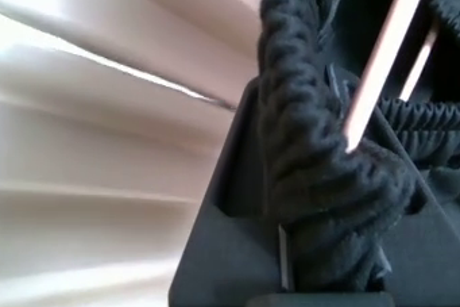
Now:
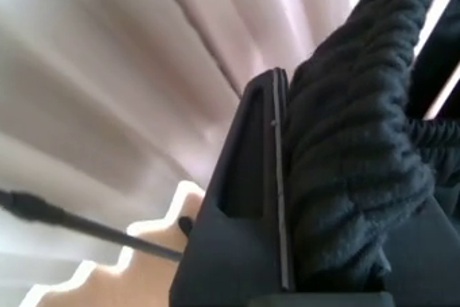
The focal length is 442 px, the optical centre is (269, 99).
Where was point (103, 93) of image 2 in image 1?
[120, 188]
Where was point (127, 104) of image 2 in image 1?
[150, 184]
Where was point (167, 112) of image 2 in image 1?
[194, 168]
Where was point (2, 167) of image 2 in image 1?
[59, 300]
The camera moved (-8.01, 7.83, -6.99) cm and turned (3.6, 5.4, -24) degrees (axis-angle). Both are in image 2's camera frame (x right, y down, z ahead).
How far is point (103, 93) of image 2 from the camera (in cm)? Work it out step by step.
In image 1: (120, 188)
Lens distortion: small
Without the rotation = (120, 188) rotated by (-3.6, -5.4, 24) degrees = (40, 140)
Shift in x = 40 - 103 = -63 px
Pixels from centre = 40 - 269 = -229 px
Depth = (focal length * move right - pixels from centre * move ahead) / shift = (442 * (-8.01) - (-229) * (-6.99)) / (-63) = (-3540.42 - 1600.71) / (-63) = -5141.13 / (-63) = 81.6 cm
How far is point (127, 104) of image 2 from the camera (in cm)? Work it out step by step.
In image 1: (150, 184)
Lens distortion: small
Without the rotation = (150, 184) rotated by (-3.6, -5.4, 24) degrees = (72, 148)
Shift in x = 72 - 127 = -55 px
Pixels from centre = 72 - 269 = -197 px
Depth = (focal length * move right - pixels from centre * move ahead) / shift = (442 * (-8.01) - (-197) * (-6.99)) / (-55) = (-3540.42 - 1377.03) / (-55) = -4917.45 / (-55) = 89.4 cm
